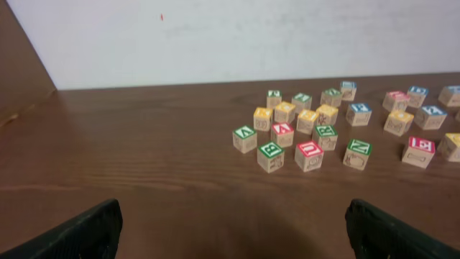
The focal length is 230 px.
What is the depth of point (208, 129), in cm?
44.9
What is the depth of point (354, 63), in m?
0.574
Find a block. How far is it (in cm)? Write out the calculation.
Location: (270, 152)
Opposite edges: (258, 163), (283, 150)
Apparent span = sqrt((283 - 258)^2 + (163 - 150)^2) = 28 px
Physical span ≈ 4.3 cm
Distance from the camera = focal length * physical span / apparent span = 230 * 4.3 / 28 = 35.3 cm
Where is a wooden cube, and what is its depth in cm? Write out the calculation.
Location: (309, 151)
Opposite edges: (294, 159), (323, 153)
Apparent span = sqrt((323 - 294)^2 + (159 - 153)^2) = 30 px
Physical span ≈ 4.2 cm
Distance from the camera = focal length * physical span / apparent span = 230 * 4.2 / 30 = 32.2 cm
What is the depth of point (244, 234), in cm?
27.4
